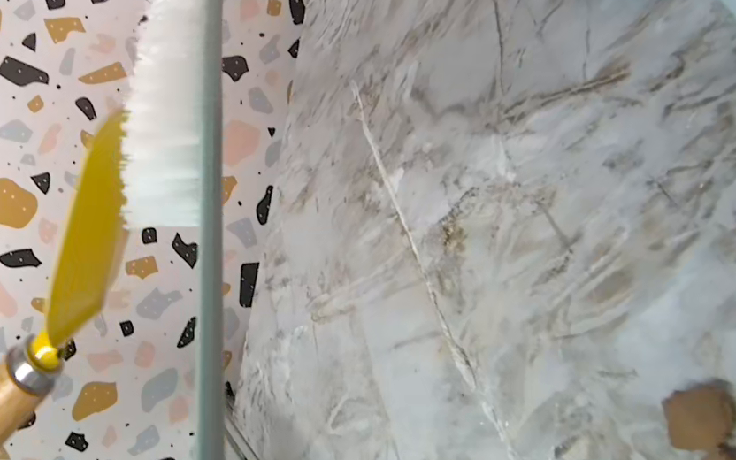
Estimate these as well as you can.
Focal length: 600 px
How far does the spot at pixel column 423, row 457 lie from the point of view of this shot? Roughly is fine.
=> Approx. 41 cm.
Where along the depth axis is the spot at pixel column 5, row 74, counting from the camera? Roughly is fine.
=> Approx. 62 cm.
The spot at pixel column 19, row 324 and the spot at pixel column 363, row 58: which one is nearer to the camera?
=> The spot at pixel column 363, row 58.
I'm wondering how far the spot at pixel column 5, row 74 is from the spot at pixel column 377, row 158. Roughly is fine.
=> Approx. 46 cm.
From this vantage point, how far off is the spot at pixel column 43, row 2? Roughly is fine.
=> Approx. 63 cm.
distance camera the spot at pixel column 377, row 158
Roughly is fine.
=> Approx. 51 cm.
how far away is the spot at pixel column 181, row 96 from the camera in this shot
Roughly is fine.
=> Approx. 11 cm.
